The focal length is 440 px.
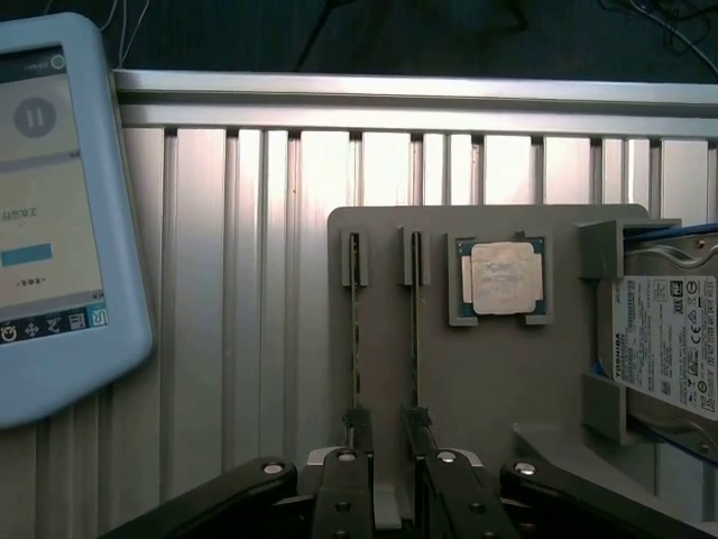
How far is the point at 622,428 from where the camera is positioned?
0.245m

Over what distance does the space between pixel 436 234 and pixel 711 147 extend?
0.654 ft

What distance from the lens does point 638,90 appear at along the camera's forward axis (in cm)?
29.2

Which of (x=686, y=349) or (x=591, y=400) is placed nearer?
(x=686, y=349)

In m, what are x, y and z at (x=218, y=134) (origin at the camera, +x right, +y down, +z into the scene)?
(-0.091, -0.091, 0.286)

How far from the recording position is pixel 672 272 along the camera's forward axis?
21.0 cm

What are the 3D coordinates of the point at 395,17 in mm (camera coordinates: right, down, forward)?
(96, -654, 1113)

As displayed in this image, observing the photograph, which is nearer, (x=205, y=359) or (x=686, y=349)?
(x=686, y=349)

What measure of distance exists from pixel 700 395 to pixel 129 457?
318 millimetres

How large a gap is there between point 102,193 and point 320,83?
0.489 ft

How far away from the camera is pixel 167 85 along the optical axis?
0.284m

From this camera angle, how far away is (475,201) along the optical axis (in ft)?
0.953

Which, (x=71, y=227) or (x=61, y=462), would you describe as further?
(x=61, y=462)

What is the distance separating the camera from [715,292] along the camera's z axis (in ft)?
0.607

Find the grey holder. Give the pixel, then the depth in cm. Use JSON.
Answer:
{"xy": [494, 371], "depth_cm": 28.0}

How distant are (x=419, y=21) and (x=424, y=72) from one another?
0.133 meters

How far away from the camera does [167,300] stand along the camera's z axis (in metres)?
0.282

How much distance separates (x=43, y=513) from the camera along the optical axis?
0.282 metres
